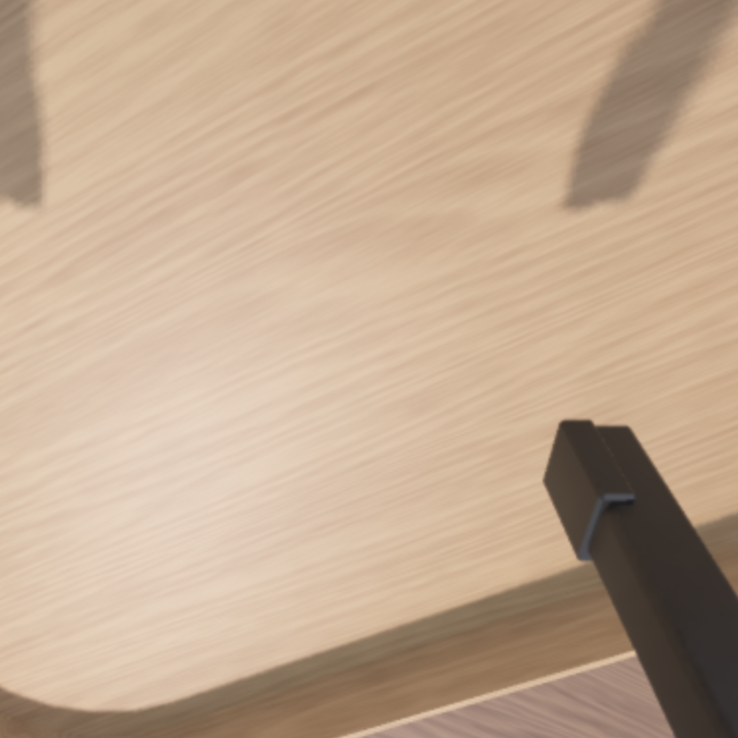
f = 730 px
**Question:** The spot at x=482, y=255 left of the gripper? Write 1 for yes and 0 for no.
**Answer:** 0

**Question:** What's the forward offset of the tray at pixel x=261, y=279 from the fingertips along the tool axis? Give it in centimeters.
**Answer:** Approximately 3.6 centimeters.

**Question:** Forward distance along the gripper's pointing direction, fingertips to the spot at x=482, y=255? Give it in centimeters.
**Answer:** Approximately 3.6 centimeters.

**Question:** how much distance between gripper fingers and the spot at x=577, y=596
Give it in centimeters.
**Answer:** Approximately 12.0 centimeters.

